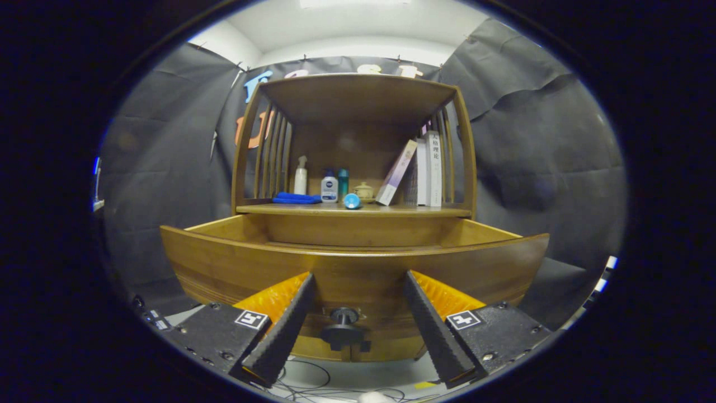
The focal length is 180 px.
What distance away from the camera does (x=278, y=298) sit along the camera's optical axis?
93 mm

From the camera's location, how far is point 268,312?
74 millimetres

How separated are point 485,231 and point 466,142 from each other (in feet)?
0.814

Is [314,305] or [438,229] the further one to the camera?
[438,229]

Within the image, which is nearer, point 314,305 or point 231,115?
point 314,305

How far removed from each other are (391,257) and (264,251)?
0.353 feet

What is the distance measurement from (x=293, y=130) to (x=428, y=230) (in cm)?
64.8

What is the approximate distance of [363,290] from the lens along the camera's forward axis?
0.139 meters

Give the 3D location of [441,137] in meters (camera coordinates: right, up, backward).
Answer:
(0.244, 0.237, -0.486)

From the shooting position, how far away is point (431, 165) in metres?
0.497

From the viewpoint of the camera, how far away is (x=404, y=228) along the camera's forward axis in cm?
43.7

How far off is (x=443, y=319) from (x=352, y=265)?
0.282ft

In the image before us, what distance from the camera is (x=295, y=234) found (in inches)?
16.76

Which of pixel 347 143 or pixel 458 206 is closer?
pixel 458 206

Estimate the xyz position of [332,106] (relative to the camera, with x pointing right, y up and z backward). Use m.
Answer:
(-0.101, 0.373, -0.504)

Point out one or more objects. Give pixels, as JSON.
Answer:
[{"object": "small dark round knob", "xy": [342, 327]}]

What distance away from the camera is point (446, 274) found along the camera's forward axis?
0.459ft

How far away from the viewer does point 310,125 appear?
65.2 centimetres
